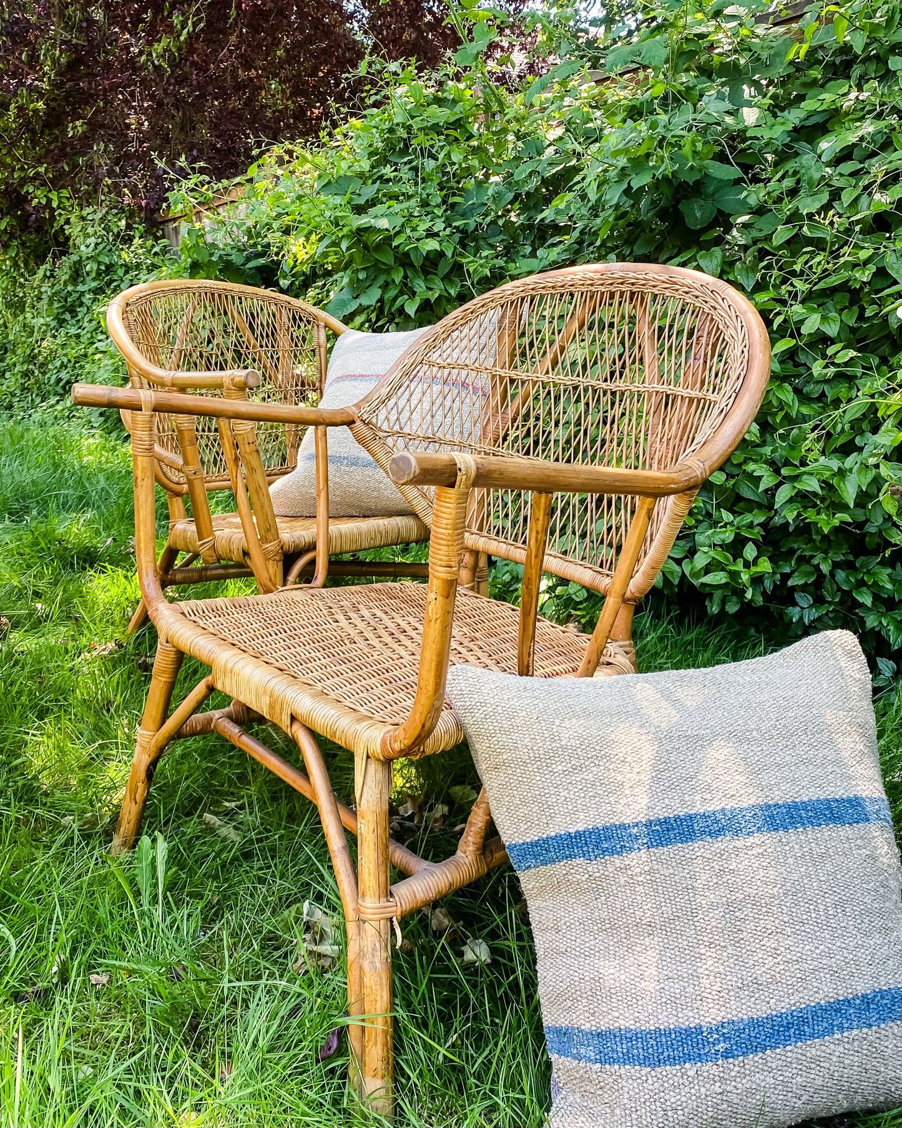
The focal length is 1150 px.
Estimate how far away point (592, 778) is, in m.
1.15
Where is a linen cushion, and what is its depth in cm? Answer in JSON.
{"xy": [342, 446], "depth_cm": 210.1}
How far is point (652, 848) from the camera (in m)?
1.13
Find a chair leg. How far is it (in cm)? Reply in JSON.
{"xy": [376, 940], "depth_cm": 122.3}
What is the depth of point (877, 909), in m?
1.16
